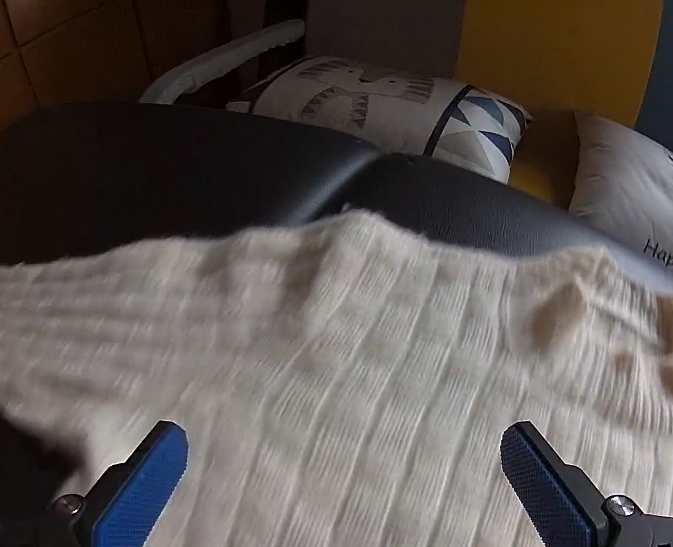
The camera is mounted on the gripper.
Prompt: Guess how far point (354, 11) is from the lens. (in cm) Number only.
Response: 68.7

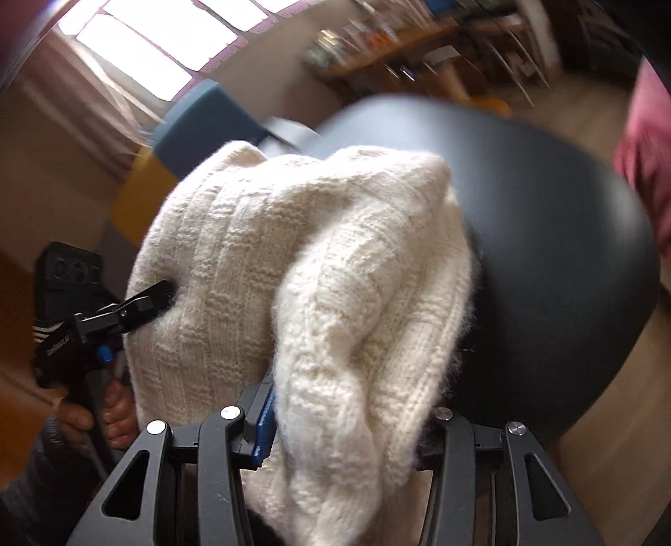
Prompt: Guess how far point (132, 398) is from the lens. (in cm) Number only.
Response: 16.5

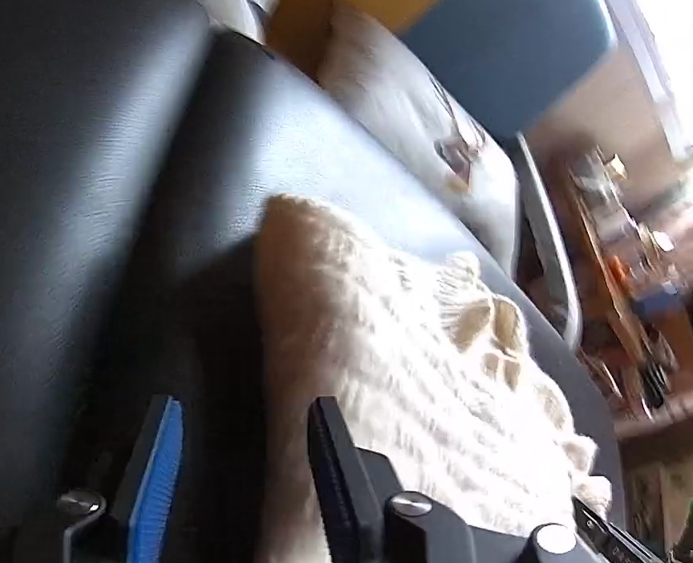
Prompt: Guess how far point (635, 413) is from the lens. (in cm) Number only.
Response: 159.2

